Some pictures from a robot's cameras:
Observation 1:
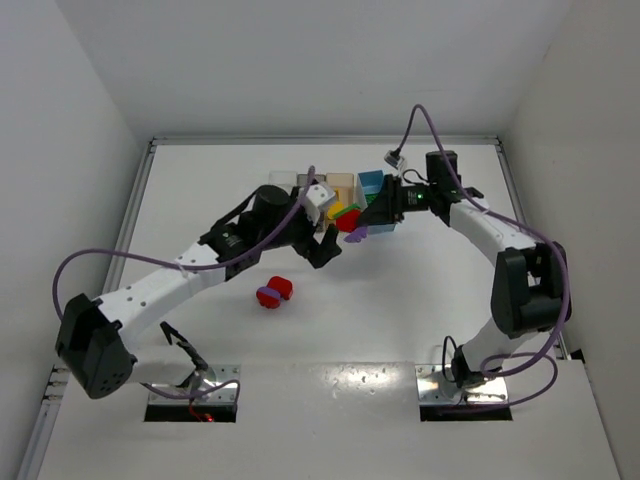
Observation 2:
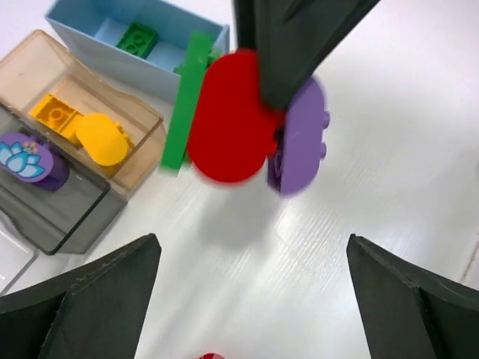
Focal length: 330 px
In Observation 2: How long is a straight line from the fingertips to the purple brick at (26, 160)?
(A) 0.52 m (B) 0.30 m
(B)
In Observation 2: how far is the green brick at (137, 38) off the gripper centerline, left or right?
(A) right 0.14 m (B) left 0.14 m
(B)
